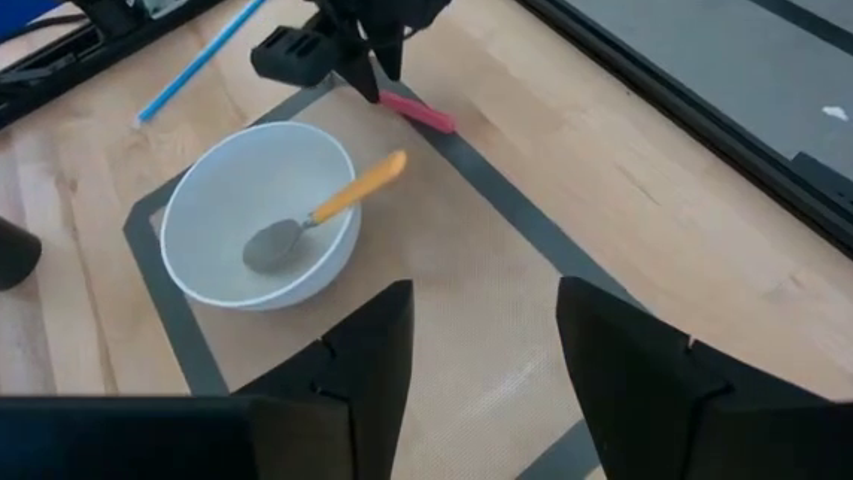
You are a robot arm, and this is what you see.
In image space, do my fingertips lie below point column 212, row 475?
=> No
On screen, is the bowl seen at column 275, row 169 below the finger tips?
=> No
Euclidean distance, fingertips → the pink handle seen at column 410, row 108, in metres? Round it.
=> 0.35 m
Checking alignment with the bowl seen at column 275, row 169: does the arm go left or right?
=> Left
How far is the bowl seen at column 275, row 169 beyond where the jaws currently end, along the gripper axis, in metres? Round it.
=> 0.29 m
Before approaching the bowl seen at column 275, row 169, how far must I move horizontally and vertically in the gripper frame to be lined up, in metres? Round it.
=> Left 0.15 m / down 0.05 m
